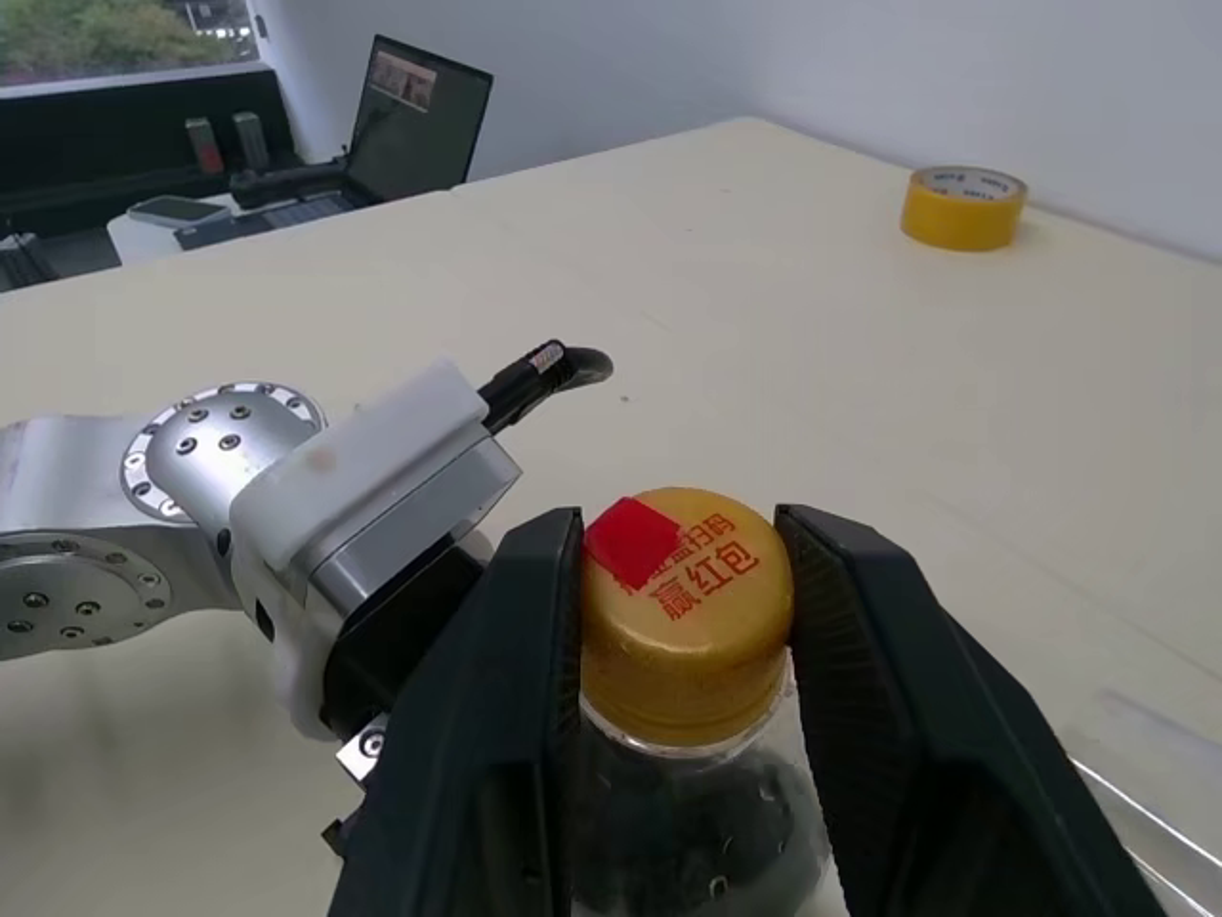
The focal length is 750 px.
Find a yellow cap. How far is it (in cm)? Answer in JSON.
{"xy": [680, 650], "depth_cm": 8.3}
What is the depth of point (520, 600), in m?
0.072
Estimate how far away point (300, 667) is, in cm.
15.2
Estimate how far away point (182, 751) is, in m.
0.264
